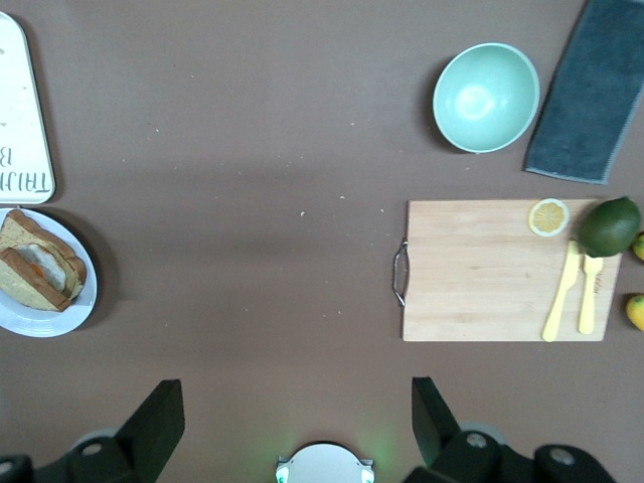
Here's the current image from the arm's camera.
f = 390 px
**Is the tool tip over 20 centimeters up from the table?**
Yes

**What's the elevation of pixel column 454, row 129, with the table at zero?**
Approx. 2.7 centimeters

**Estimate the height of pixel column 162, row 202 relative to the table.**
Approx. 0.0 centimeters

